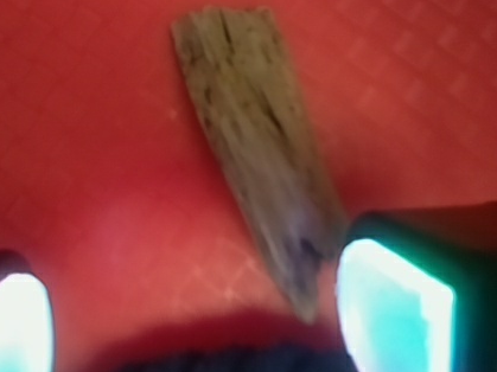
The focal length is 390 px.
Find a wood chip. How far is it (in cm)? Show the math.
Location: (252, 138)
Edges: (215, 7), (317, 299)
Size in pixels = √((317 − 215)² + (299 − 7)²) = 309 px
Real size ≈ 6.2 cm
Depth = focal length × real size / size in pixels = 390 × 6.2 / 309 = 7.8 cm
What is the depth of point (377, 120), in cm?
8.9
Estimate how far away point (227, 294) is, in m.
0.09
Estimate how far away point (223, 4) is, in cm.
9.0
